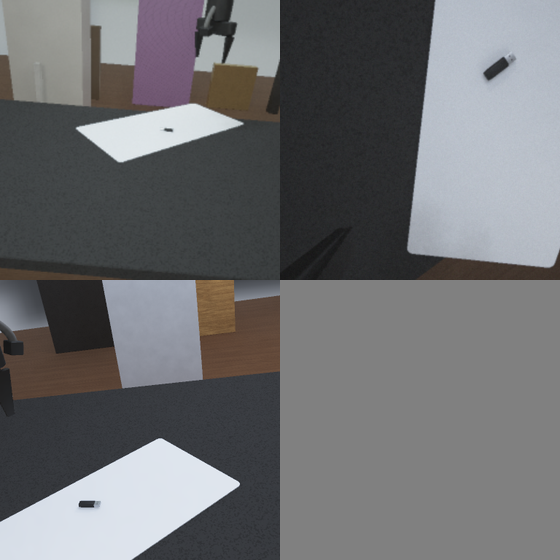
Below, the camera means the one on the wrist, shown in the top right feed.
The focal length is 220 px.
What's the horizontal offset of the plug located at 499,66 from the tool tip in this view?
right by 6.1 centimetres
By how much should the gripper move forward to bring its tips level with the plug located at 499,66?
23.4 centimetres
